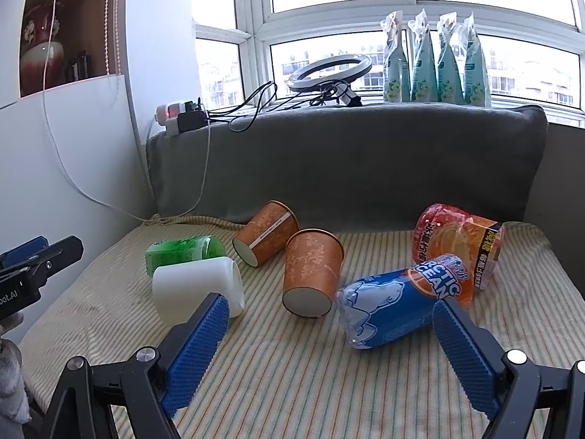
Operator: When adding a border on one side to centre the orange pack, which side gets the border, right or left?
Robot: right
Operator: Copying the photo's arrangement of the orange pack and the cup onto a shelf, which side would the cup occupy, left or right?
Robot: left
